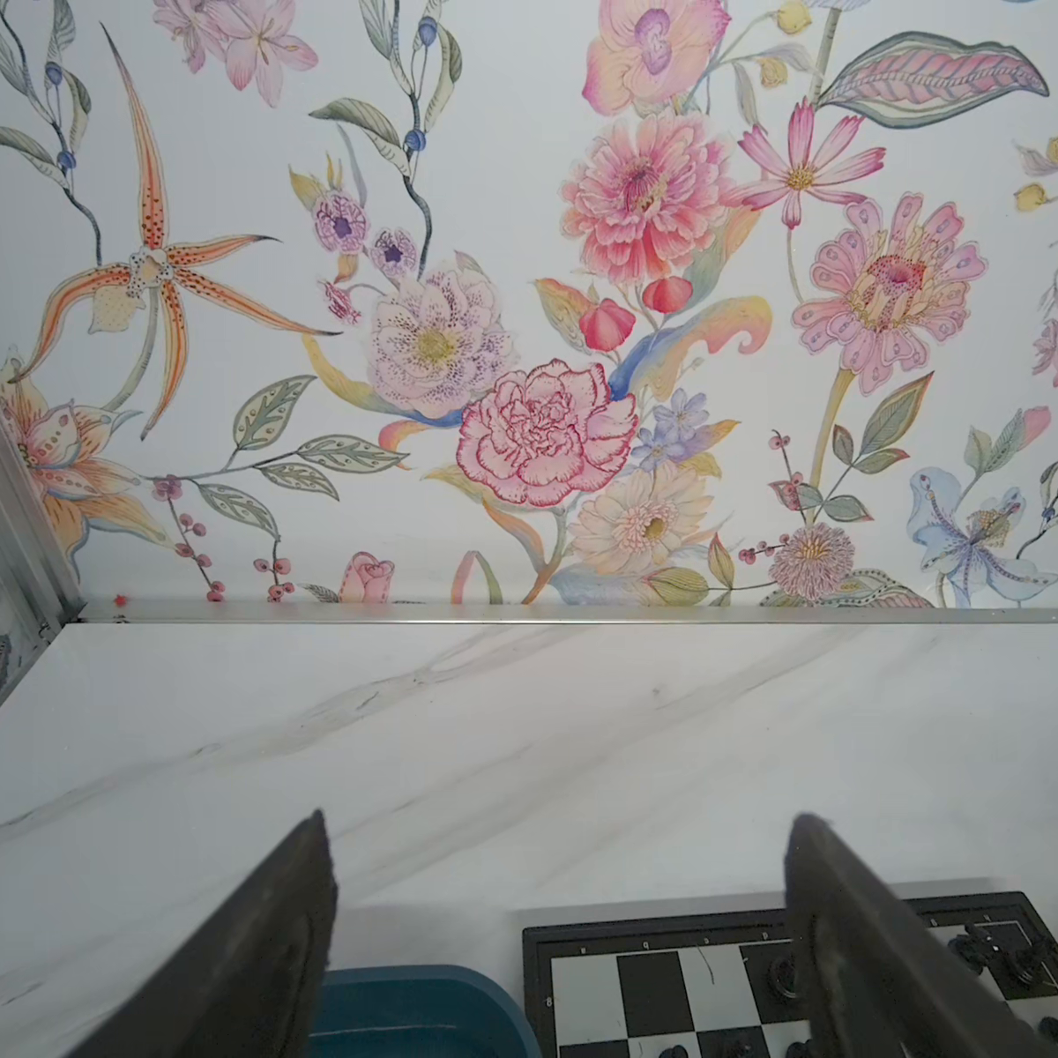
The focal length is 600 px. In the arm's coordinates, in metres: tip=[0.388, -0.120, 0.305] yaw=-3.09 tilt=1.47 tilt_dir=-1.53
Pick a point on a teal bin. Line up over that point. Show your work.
Teal bin: pixel (420, 1008)
Spot straight below the gripper: below the image
Error right in the image: about -0.042 m
Error up in the image: about 0.070 m
Image right, in the arm's axes = (cos(yaw), sin(yaw)) = (cos(-3.09), sin(-3.09)) = (-0.999, -0.052)
Image up, in the arm's axes = (-sin(yaw), cos(yaw)) = (0.052, -0.999)
Move = error right * image right + error up * image up = -0.042 * (-0.999, -0.052) + 0.070 * (0.052, -0.999) = (0.046, -0.068) m
Goal = tip + move = (0.388, -0.120) + (0.046, -0.068) = (0.434, -0.188) m
Length of the move = sqrt(0.046^2 + (-0.068)^2) = 0.082 m
Lined up already (within 0.02 m)? 0.082 >= 0.02, so no
